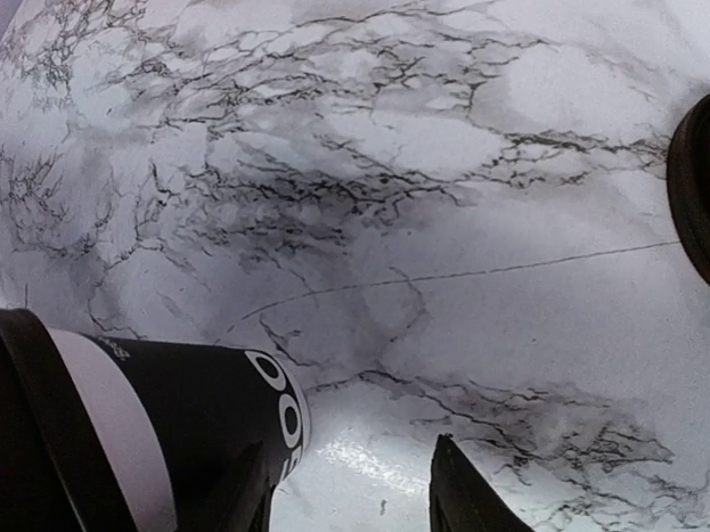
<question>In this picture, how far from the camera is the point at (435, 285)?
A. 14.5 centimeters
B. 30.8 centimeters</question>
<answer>A</answer>
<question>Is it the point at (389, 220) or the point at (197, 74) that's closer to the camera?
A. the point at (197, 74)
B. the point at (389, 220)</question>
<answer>B</answer>
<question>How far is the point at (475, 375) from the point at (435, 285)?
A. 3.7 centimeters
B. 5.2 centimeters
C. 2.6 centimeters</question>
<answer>A</answer>
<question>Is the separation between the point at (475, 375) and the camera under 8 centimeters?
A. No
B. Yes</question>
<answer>A</answer>
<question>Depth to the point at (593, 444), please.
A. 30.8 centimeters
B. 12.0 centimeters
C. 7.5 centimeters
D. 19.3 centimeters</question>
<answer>B</answer>
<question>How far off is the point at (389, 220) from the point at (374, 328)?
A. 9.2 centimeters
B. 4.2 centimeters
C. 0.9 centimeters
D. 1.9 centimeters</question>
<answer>B</answer>
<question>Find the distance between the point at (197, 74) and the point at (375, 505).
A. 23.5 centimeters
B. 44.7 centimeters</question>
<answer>A</answer>
